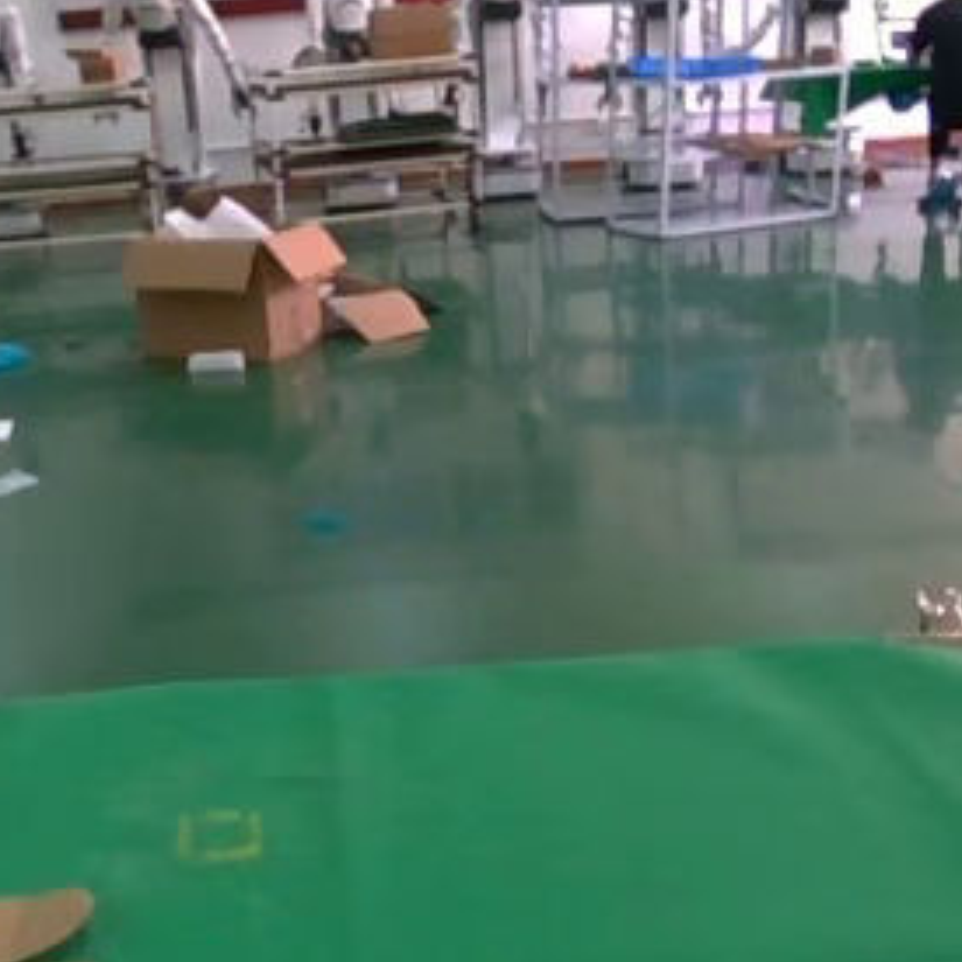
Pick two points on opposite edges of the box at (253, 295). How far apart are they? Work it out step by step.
Physical size ≈ 59.9 cm
Endpoints: (137, 306), (318, 290)
Size in the image = √((318 - 137)² + (306 - 290)²) = 182 px
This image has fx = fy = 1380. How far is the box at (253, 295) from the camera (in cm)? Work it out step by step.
Depth = focal length · physical size / size in the image = 1380 · 59.9 / 182 = 454.2 cm
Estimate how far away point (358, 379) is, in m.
4.58
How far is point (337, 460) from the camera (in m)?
3.83
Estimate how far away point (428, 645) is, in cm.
271.3
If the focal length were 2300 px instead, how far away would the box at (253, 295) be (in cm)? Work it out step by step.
Depth = focal length · physical size / size in the image = 2300 · 59.9 / 182 = 757.0 cm
